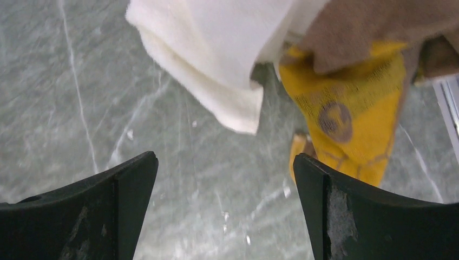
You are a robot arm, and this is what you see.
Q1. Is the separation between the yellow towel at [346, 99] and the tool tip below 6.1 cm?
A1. no

